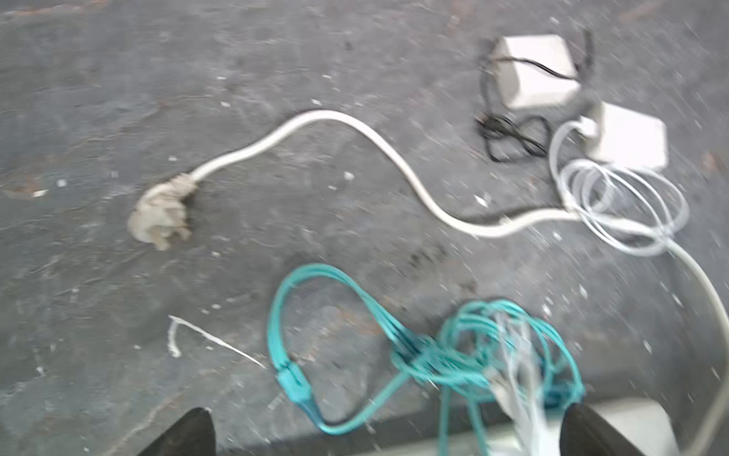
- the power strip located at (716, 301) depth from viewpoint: 29cm
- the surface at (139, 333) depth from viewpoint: 25cm
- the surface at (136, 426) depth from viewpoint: 24cm
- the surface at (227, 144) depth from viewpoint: 30cm
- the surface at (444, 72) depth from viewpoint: 34cm
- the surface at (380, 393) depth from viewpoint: 25cm
